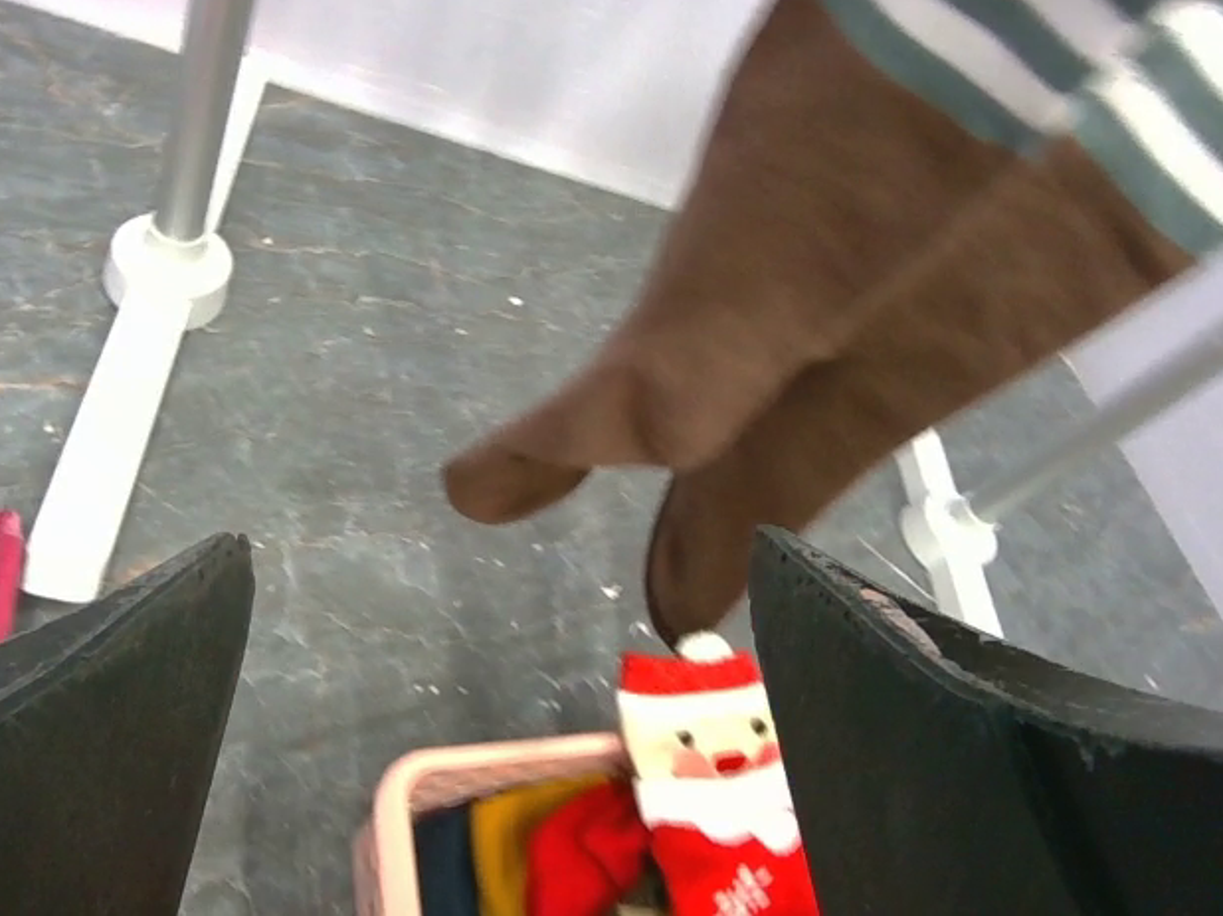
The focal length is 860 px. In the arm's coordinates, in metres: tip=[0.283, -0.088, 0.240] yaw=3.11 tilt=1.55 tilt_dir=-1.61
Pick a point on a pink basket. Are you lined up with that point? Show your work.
Pink basket: pixel (440, 776)
Going straight down, the gripper lands at: (251, 851)
Offset right in the image: about 0.048 m
Offset up in the image: about 0.012 m
Image right, in the arm's axes = (cos(yaw), sin(yaw)) = (cos(3.11), sin(3.11)) = (-1.000, 0.032)
Image up, in the arm's axes = (-sin(yaw), cos(yaw)) = (-0.032, -1.000)
Move = offset right * image right + offset up * image up = 0.048 * (-1.000, 0.032) + 0.012 * (-0.032, -1.000) = (-0.048, -0.010) m
Target = tip + move = (0.283, -0.088) + (-0.048, -0.010) = (0.235, -0.098) m
Length of the move = sqrt((-0.048)^2 + (-0.010)^2) = 0.049 m
Lined up (within 0.02 m)? 0.049 >= 0.02, so no
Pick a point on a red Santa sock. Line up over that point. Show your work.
Red Santa sock: pixel (713, 796)
Going straight down, the gripper lands at: (251, 851)
Offset right in the image: about 0.143 m
Offset up in the image: about 0.011 m
Image right, in the arm's axes = (cos(yaw), sin(yaw)) = (cos(3.11), sin(3.11)) = (-1.000, 0.032)
Image up, in the arm's axes = (-sin(yaw), cos(yaw)) = (-0.032, -1.000)
Move = offset right * image right + offset up * image up = 0.143 * (-1.000, 0.032) + 0.011 * (-0.032, -1.000) = (-0.143, -0.006) m
Target = tip + move = (0.283, -0.088) + (-0.143, -0.006) = (0.140, -0.094) m
Length of the move = sqrt((-0.143)^2 + (-0.006)^2) = 0.143 m
Lined up before moving (within 0.02 m)? 0.143 >= 0.02, so no
